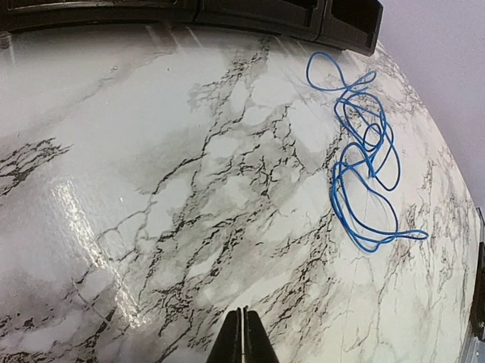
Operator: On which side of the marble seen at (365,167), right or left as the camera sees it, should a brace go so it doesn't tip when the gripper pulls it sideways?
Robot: left
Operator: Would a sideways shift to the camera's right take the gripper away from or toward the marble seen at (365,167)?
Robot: toward
